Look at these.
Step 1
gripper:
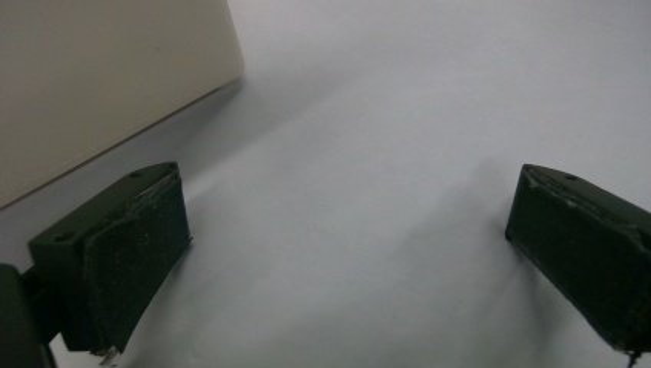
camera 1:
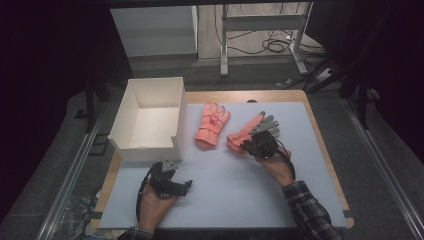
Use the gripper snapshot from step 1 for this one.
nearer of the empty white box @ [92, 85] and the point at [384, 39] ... empty white box @ [92, 85]
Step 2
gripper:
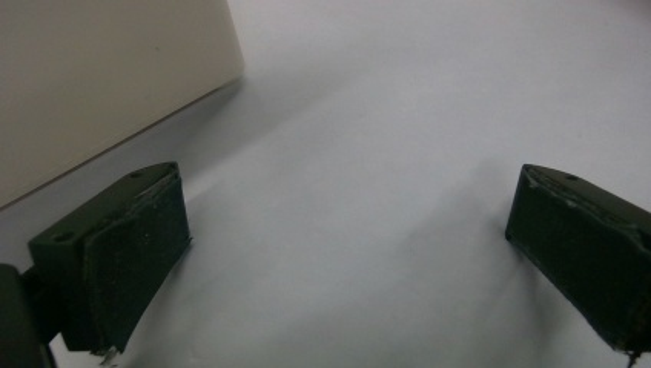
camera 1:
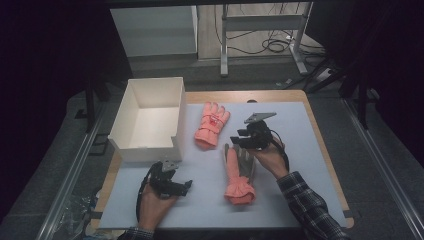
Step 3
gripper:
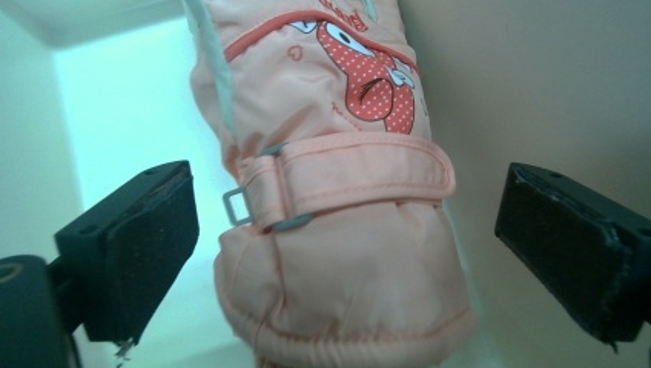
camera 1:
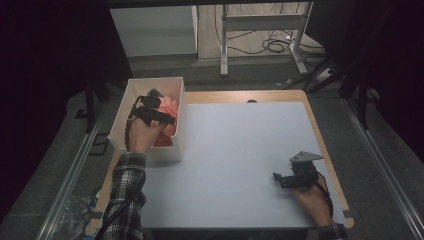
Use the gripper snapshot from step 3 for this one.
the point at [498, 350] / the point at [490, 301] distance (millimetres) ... 26
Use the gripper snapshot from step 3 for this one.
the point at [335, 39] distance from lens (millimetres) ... 111
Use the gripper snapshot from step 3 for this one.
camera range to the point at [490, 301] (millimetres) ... 184
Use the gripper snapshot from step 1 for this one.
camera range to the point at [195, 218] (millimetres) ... 94
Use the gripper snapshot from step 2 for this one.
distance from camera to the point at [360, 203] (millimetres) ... 98
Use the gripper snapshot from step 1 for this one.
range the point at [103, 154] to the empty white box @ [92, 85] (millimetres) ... 20
